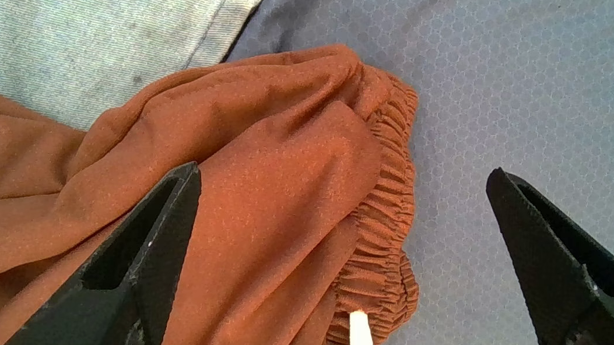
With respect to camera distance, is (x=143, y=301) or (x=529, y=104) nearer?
(x=143, y=301)

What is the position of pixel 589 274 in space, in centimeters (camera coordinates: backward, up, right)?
(-7.4, -2.1, 5.7)

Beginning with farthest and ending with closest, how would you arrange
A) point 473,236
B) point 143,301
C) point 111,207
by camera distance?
point 473,236 → point 111,207 → point 143,301

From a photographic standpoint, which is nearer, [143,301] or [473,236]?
[143,301]

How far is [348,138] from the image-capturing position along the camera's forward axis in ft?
0.627

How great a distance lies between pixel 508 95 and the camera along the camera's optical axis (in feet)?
0.756

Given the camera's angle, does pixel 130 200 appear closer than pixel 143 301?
No

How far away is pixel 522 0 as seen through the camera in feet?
0.728

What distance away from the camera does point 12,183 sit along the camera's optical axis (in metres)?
0.200

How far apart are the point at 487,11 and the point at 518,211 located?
177 mm

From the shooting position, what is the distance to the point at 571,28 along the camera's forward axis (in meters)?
0.225

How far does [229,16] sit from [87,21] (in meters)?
0.078

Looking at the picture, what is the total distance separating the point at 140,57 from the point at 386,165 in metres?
0.152

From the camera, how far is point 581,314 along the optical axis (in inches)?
2.75

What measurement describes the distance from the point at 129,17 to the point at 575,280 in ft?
0.767

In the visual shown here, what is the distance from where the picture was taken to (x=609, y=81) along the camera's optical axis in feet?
0.754

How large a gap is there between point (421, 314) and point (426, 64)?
159 millimetres

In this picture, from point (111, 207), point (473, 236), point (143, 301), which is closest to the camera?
point (143, 301)

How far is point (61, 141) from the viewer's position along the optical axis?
0.679ft

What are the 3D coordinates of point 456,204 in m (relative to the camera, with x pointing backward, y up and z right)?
(-0.235, -0.020, 0.094)

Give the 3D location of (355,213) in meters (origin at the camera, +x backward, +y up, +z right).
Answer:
(-0.200, -0.022, 0.026)

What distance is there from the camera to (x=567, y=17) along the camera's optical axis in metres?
0.224
